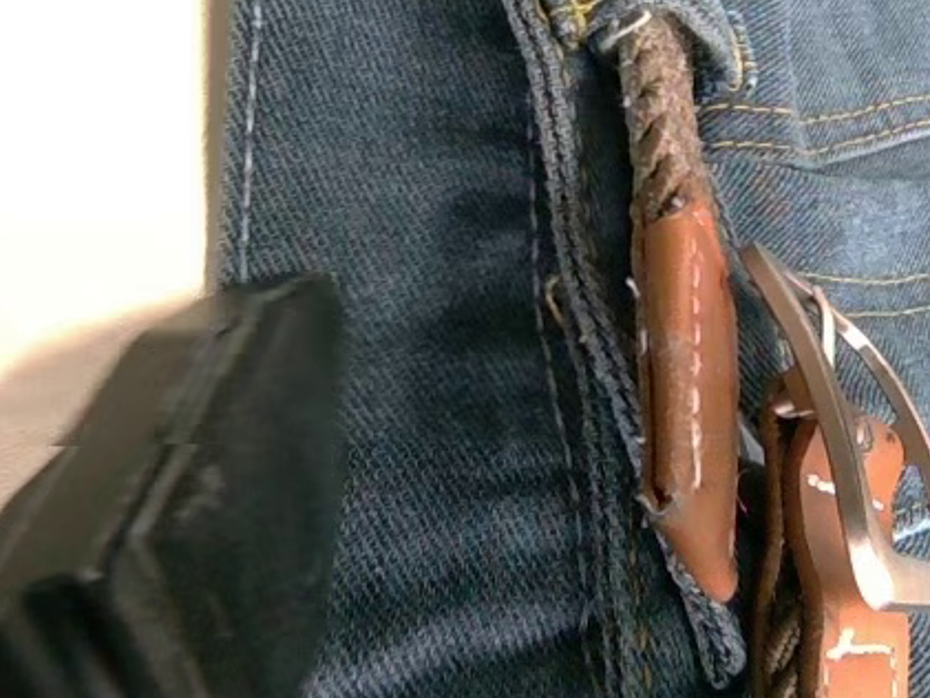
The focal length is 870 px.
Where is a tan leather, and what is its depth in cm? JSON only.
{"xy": [683, 292], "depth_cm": 9.6}
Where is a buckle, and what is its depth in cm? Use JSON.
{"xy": [895, 579], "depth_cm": 9.4}
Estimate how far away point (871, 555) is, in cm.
9.2
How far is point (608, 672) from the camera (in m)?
0.097
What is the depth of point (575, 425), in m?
0.105
